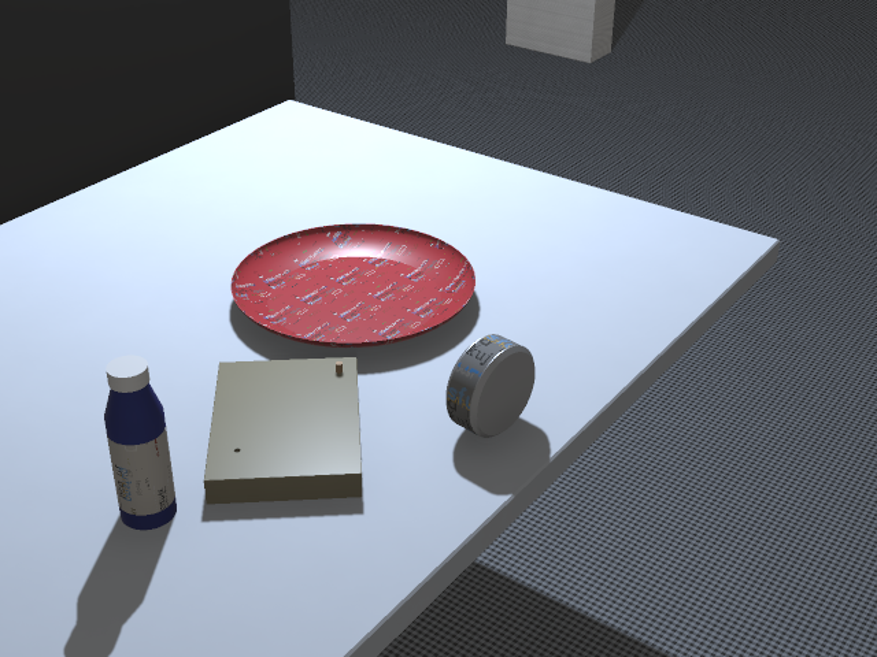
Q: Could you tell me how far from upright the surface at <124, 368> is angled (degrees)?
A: 90
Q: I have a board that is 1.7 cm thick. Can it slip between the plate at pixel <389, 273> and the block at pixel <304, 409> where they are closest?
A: Yes.
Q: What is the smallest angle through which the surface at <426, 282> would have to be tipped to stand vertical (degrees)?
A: 88
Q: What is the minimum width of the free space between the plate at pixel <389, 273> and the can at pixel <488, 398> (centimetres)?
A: 10.7
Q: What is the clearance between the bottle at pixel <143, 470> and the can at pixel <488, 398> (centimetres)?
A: 23.2
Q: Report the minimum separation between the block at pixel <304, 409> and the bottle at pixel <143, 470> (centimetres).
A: 2.3
